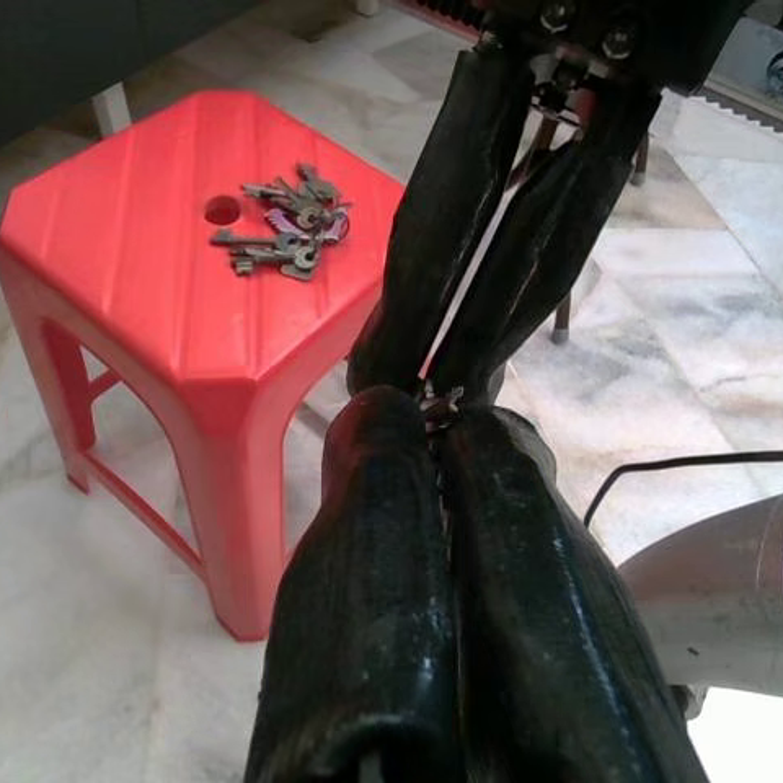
Q: What does the red stool measure lengthwise?
1. 44.1 cm
2. 70.5 cm
A: 1
